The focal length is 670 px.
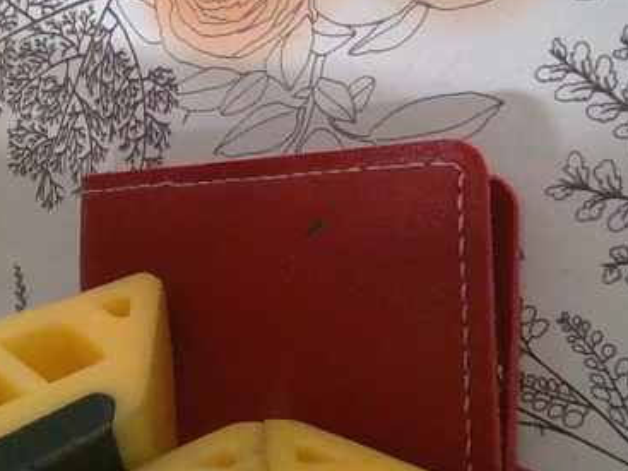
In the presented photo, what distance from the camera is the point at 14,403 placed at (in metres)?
0.071

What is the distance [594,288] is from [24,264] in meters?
0.114

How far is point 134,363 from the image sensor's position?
0.273 ft

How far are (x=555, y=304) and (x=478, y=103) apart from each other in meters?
0.031

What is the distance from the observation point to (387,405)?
93 mm

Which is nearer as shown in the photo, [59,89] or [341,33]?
[341,33]

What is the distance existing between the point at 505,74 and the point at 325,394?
53 millimetres

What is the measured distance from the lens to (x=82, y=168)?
136mm

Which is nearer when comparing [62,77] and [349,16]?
[349,16]

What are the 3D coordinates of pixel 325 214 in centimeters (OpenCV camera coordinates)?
(0.2, -0.3, 9.6)

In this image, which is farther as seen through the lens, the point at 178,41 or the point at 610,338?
the point at 178,41

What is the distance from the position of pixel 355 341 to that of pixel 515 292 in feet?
0.076

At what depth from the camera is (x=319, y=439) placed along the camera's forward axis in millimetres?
85

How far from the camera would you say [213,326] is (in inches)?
4.14

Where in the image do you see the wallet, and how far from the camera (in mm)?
(305, 278), 97 mm

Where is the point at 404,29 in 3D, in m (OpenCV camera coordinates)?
(0.014, -0.032, 0.105)

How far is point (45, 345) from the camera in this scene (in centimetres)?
8.7

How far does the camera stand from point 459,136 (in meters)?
0.102
